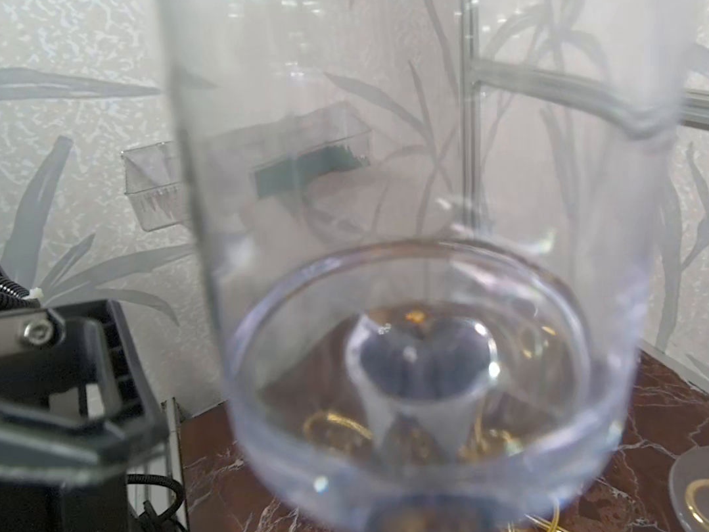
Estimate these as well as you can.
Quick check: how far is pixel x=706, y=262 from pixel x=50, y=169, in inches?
The distance is about 36.4 inches.
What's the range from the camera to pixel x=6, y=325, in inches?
About 5.7 inches.
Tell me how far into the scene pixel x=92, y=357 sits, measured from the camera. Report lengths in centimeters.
It's roughly 14.8 centimeters from the lens.
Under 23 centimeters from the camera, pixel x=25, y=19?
No.
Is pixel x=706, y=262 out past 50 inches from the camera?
No.
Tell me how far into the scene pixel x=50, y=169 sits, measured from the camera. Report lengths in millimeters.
Pixel x=50, y=169 sits about 653 millimeters away.
